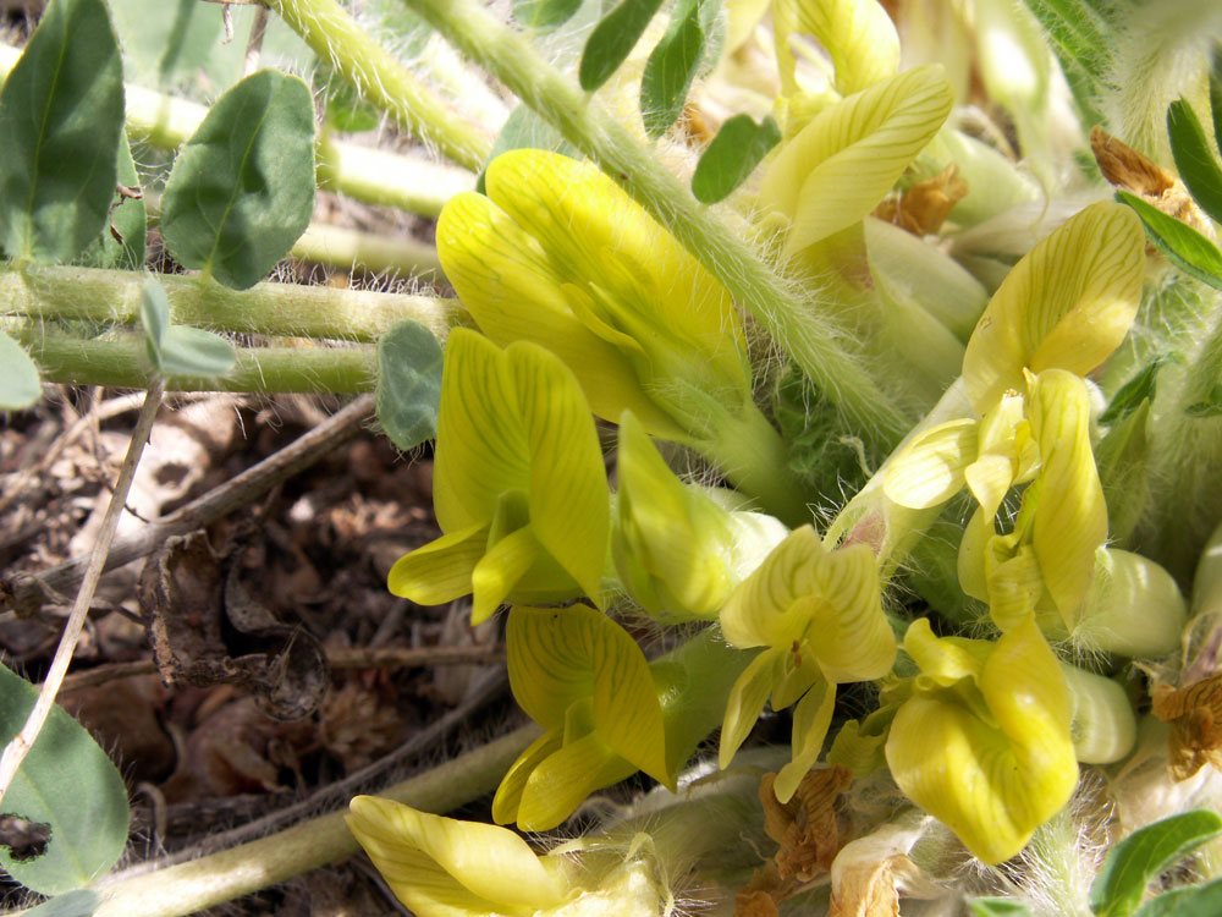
**Question:** Give me the depth of the yellow petal @ column 1066, row 492. (in centimetres)
**Answer:** 8.9 cm

**Question:** Could you tell me how long the pea-like flower @ column 614, row 311 is in the real world in centimetres?
**Answer:** 3.0 cm

